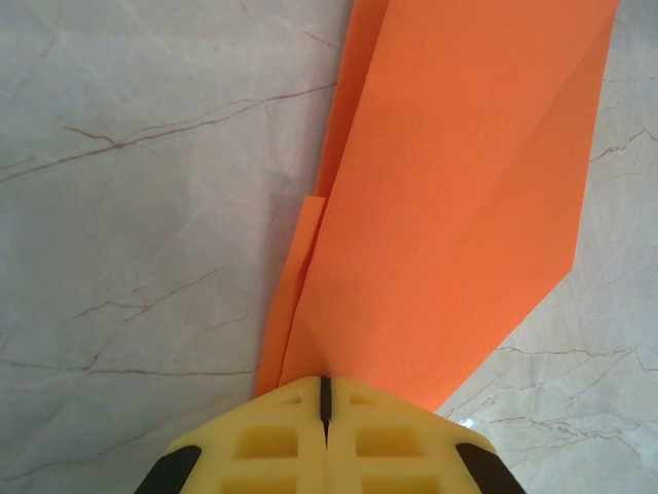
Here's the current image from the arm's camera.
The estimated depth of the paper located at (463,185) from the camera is 10 centimetres.
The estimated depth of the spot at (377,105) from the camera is 9 centimetres.
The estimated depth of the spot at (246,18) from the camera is 8 centimetres.
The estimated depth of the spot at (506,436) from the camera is 13 centimetres.
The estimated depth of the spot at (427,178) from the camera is 10 centimetres.
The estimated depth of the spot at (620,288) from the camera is 15 centimetres.
